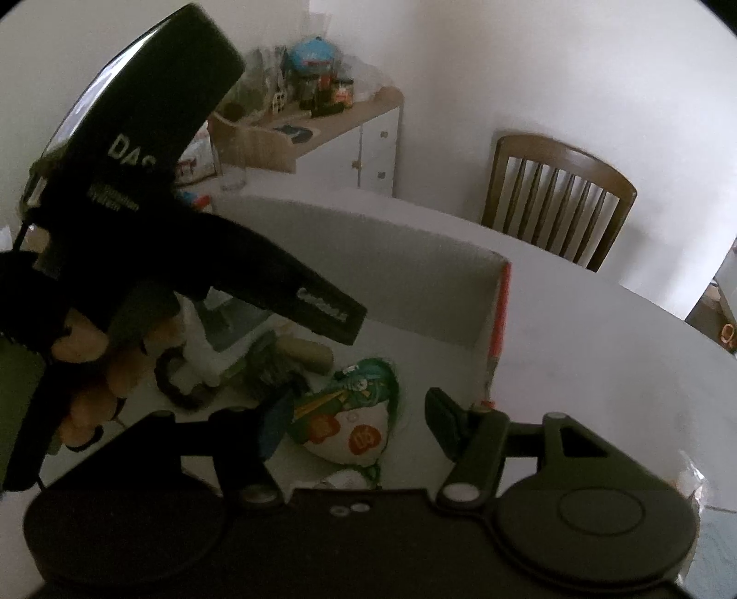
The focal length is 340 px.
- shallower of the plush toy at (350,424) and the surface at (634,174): The plush toy at (350,424).
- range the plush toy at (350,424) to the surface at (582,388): 23.1 cm.
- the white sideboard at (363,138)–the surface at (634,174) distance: 81.8 cm.
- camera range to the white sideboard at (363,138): 77.7 cm.
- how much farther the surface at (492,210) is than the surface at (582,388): 66.3 cm.
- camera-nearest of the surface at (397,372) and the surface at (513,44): The surface at (397,372).
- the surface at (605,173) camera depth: 71.2 cm.
